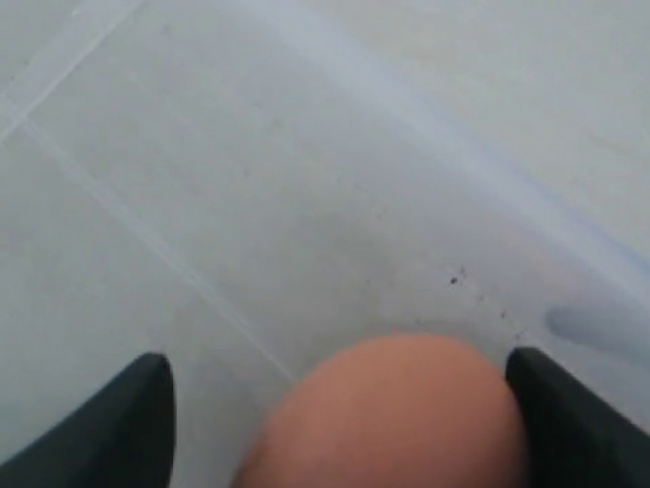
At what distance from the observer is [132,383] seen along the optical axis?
10.4 cm

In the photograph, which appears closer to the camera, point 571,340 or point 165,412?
point 165,412

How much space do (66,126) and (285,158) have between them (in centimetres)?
5.3

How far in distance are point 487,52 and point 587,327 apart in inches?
2.55

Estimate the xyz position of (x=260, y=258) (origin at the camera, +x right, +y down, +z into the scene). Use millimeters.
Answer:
(-14, 3, 146)

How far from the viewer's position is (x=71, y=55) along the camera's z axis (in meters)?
0.163

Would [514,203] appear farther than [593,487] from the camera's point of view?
Yes

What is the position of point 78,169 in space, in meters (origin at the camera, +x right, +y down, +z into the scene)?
(-0.057, -0.017, 0.156)

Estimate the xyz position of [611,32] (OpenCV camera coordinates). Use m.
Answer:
(0.064, -0.047, 0.148)

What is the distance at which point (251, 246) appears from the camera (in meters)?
0.147

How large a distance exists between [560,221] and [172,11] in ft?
0.339

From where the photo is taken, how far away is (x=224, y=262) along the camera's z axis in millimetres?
147

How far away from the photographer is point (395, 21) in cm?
15.7

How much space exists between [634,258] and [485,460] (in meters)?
0.061

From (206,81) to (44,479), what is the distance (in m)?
0.102

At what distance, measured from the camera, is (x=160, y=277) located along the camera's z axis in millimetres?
148

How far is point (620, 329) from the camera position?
5.27 inches

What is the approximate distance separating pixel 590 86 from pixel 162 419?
0.111 meters

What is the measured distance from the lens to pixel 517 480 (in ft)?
0.327

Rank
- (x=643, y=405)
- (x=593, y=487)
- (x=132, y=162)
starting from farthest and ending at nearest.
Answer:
(x=132, y=162) → (x=643, y=405) → (x=593, y=487)

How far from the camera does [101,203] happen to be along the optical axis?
0.154 metres

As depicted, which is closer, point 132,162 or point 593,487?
point 593,487

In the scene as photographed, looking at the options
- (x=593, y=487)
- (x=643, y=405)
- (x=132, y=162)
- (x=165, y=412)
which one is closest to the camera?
(x=593, y=487)
